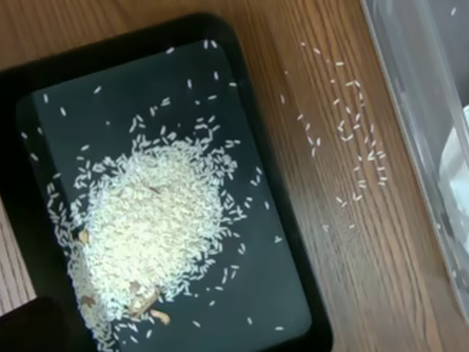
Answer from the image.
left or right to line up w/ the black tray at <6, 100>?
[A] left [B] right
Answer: [A] left
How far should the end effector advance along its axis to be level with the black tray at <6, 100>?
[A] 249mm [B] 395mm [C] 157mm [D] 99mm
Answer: [A] 249mm
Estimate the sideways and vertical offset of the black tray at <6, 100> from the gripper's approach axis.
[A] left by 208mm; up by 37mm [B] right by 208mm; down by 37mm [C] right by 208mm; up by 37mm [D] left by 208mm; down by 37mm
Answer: [D] left by 208mm; down by 37mm
